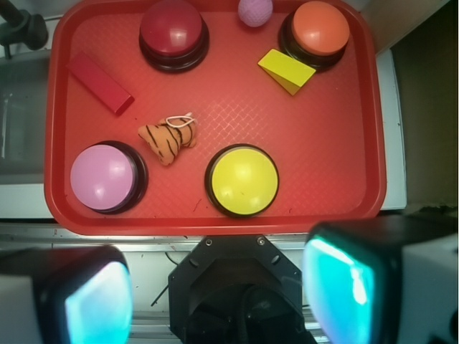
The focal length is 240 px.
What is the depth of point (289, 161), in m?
0.29
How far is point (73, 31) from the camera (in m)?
0.29
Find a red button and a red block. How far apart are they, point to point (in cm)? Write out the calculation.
Red button: pixel (173, 34), depth ≈ 25.5 cm
Red block: pixel (99, 82), depth ≈ 27.2 cm
Gap across the image ≈ 10.2 cm
Depth gap = 27.2 − 25.5 = 1.7 cm
Distance = √(gap across the image² + depth gap²) = √(10.2² + 1.7²) = 10.3 cm
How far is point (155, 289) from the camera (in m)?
0.28
